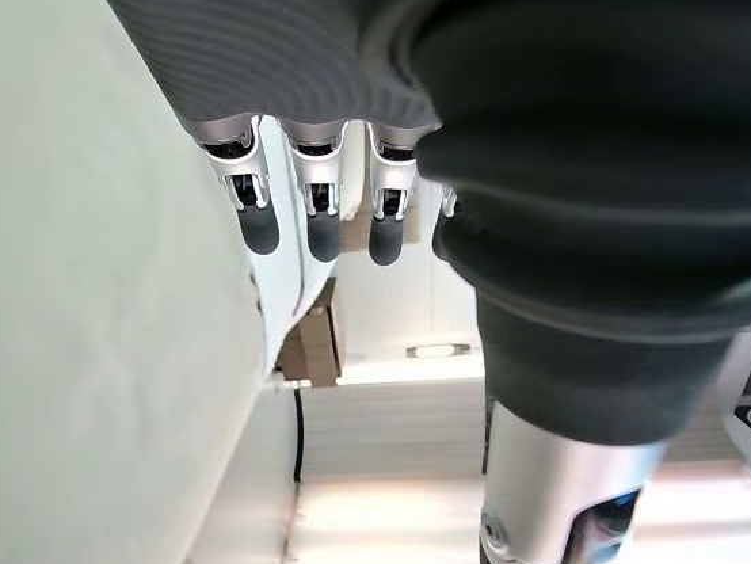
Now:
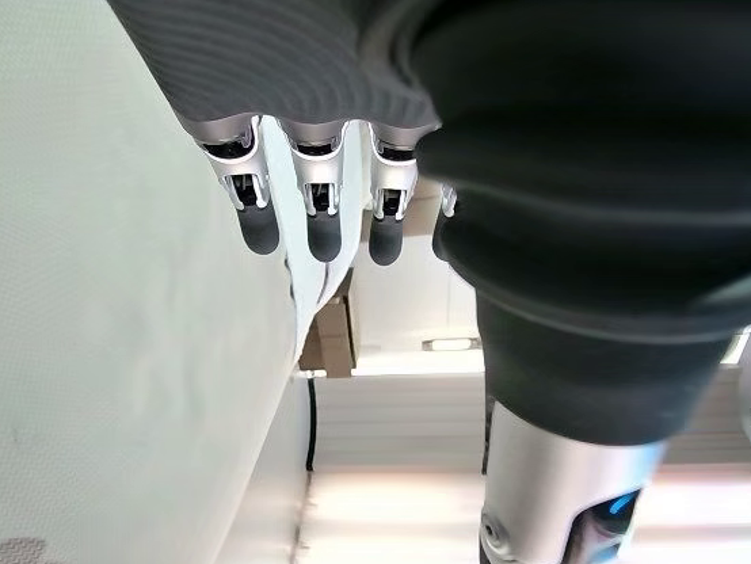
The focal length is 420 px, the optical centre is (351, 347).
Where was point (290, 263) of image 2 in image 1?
[257, 277]
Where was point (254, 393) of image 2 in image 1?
[217, 409]
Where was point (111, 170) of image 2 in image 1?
[45, 193]
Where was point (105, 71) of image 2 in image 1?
[36, 95]
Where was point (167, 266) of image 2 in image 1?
[111, 286]
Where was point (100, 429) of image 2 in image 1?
[36, 455]
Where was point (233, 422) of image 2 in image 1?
[193, 440]
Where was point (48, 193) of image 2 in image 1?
out of view
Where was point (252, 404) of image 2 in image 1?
[215, 420]
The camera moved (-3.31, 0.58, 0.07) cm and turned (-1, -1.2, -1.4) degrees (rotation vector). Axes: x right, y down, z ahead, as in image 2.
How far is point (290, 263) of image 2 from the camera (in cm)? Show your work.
In image 1: (257, 277)
Lens distortion: small
With the camera's turn undone = (257, 277) rotated by (1, 1.2, 1.4) degrees = (268, 268)
Parallax in x = 268 - 290 = -22 px
Pixels from centre = 268 - 351 = -83 px
Depth = (focal length * move right - pixels from centre * move ahead) / parallax = (420 * (-3.31) - (-83) * 0.07) / (-22) = (-1390.2 - (-5.81)) / (-22) = -1384.39 / (-22) = 62.9 cm
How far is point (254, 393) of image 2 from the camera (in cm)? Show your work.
In image 1: (217, 409)
Lens distortion: small
With the camera's turn undone = (217, 409) rotated by (1, 1.2, 1.4) degrees = (226, 398)
Parallax in x = 226 - 254 = -28 px
Pixels from centre = 226 - 351 = -125 px
Depth = (focal length * move right - pixels from centre * move ahead) / parallax = (420 * (-3.31) - (-125) * 0.07) / (-28) = (-1390.2 - (-8.75)) / (-28) = -1381.45 / (-28) = 49.3 cm
